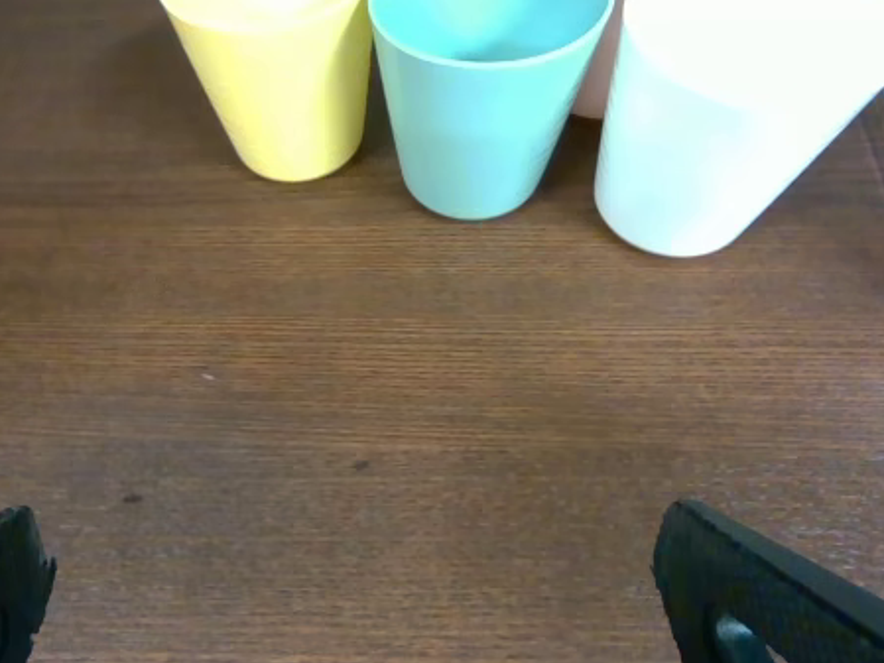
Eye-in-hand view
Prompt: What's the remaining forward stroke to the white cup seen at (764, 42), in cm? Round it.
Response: 14 cm forward.

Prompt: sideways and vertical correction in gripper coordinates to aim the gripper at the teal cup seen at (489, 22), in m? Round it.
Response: Shift 0.05 m right and 0.06 m up.

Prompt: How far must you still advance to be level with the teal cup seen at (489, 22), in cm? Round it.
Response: Around 20 cm to go.

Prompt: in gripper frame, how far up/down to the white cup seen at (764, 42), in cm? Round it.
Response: You'd move 6 cm up.

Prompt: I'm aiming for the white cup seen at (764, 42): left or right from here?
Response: Right!

